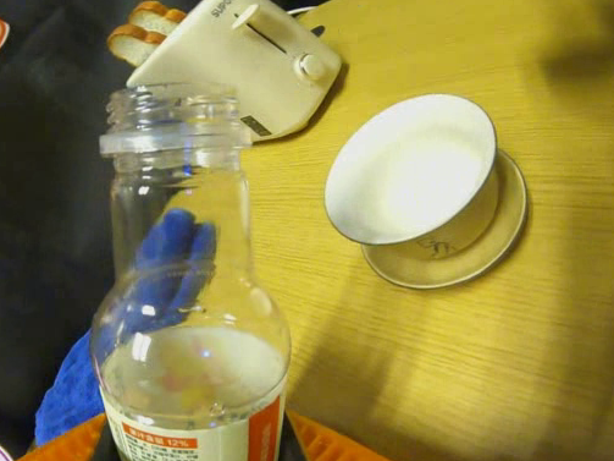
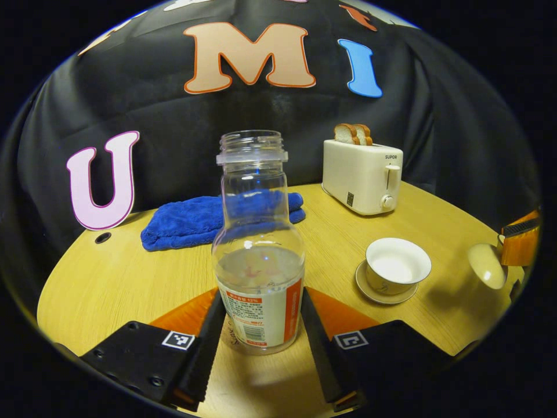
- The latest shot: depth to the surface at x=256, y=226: 9.5 centimeters.
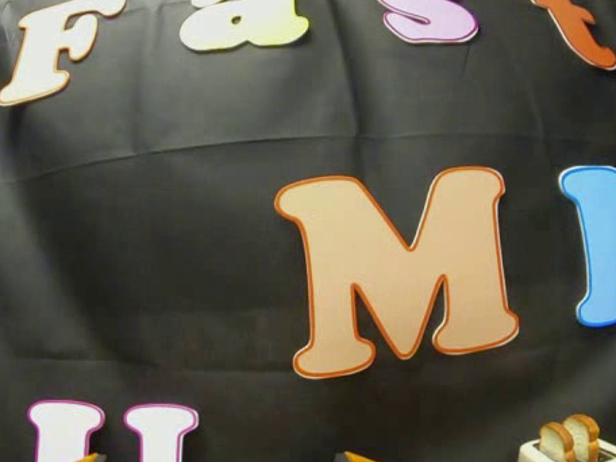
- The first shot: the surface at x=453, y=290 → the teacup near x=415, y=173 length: 6.2 centimeters.
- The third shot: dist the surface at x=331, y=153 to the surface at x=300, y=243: 16.4 centimeters.
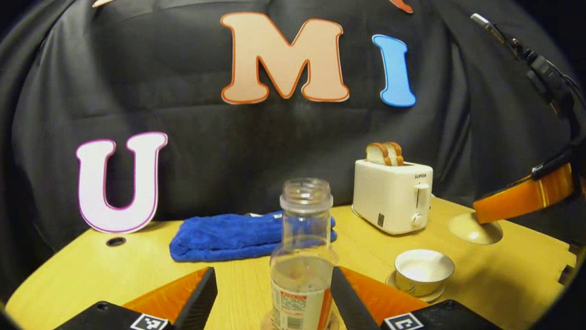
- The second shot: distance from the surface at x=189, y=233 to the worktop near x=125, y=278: 14.5 centimeters.
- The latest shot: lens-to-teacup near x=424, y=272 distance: 21.6 centimeters.
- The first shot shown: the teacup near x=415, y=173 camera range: 17.8 centimeters.
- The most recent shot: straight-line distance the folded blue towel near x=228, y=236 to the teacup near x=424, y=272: 32.9 centimeters.
